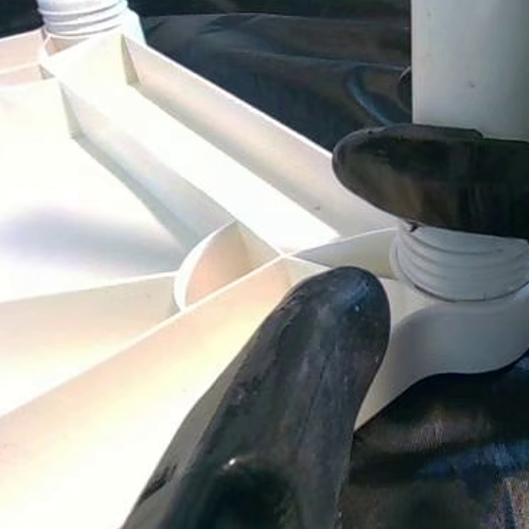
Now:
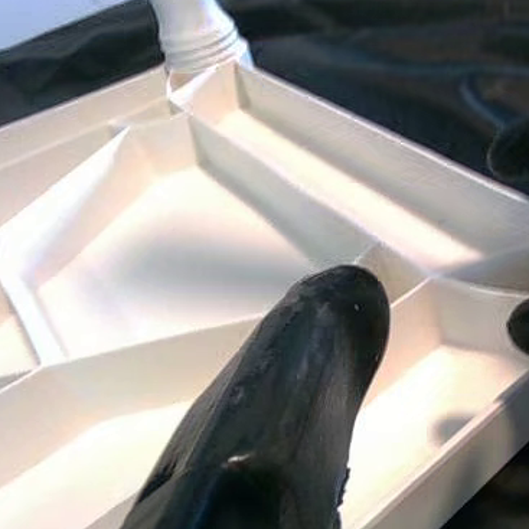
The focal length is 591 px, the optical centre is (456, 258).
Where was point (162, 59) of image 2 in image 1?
[40, 23]
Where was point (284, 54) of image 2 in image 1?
[180, 32]
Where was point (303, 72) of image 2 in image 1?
[196, 52]
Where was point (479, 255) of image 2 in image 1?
[333, 239]
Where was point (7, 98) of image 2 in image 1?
out of view
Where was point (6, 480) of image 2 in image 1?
out of view
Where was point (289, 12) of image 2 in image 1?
out of view
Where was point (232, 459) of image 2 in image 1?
on the gripper
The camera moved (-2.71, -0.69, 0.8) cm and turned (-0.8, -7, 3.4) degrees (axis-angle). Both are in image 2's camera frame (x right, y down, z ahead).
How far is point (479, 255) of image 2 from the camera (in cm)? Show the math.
In image 1: (333, 239)
Lens distortion: small
With the camera's turn undone = (333, 239) rotated by (0.8, 7, -3.4) degrees = (406, 236)
Disparity in x = 406 − 479 = -73 px
Pixels from centre = 406 − 456 = -50 px
Depth = (focal length × move right − pixels from centre × move ahead) / disparity = (591 × (-2.71) − (-50) × 0.8) / (-73) = (-1601.61 − (-40)) / (-73) = -1561.61 / (-73) = 21.4 cm
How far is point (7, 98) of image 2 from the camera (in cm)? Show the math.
In image 1: out of view, so can't triangulate
Estimated depth ≈ 39.5 cm
